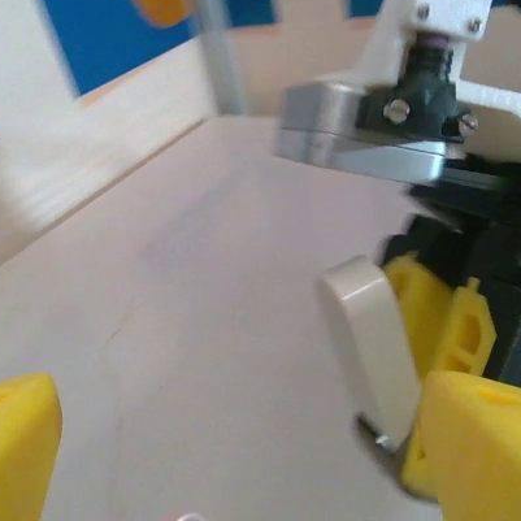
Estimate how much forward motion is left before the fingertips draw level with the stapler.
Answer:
0.045 m
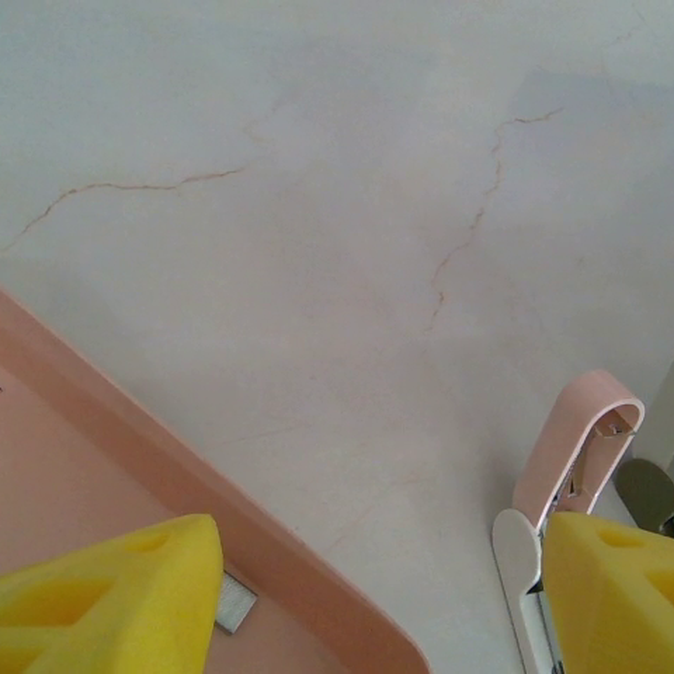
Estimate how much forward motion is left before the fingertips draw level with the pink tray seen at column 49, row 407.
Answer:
0.074 m
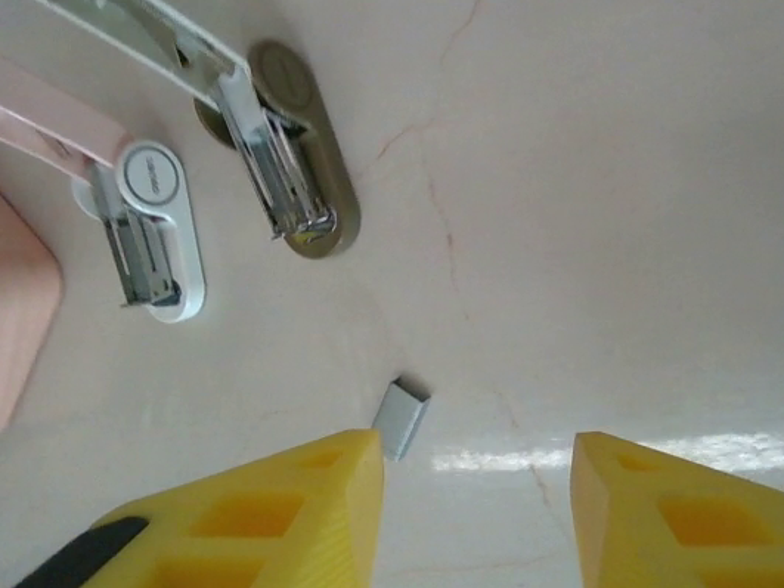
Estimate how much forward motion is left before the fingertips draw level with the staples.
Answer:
0.070 m
